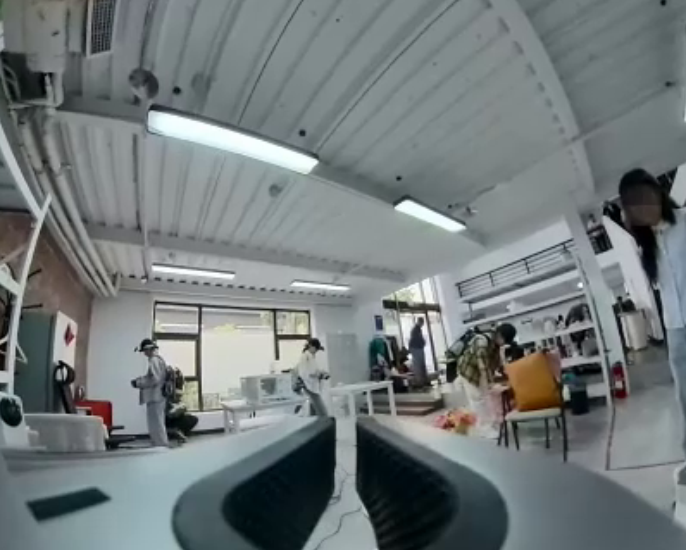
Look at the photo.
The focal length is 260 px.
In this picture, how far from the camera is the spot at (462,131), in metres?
2.186 metres

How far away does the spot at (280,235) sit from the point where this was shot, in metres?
3.659 metres

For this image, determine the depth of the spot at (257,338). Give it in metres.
5.628 metres

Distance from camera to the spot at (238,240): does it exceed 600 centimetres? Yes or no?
no

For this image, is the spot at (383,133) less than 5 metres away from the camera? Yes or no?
yes

